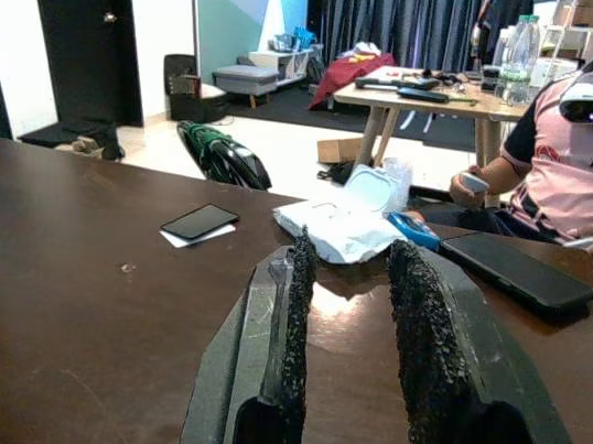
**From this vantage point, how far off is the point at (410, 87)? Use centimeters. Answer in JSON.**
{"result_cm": 142.4}

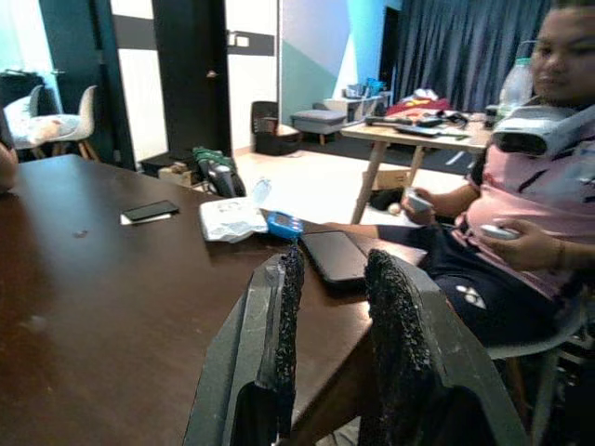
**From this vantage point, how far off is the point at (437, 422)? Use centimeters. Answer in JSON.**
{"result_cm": 6.9}

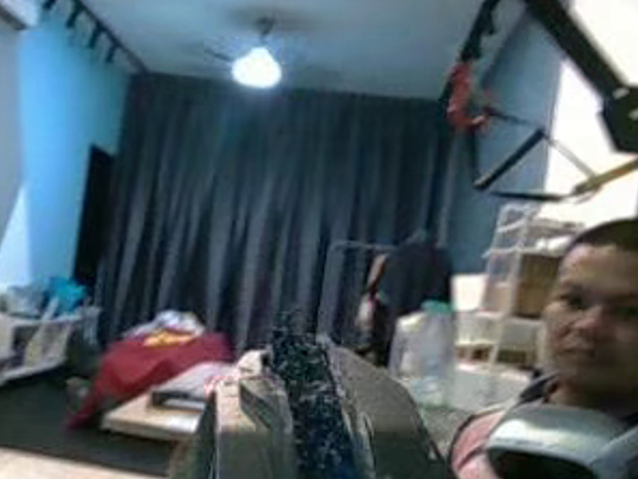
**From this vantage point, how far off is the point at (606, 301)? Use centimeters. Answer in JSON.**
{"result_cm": 99.6}

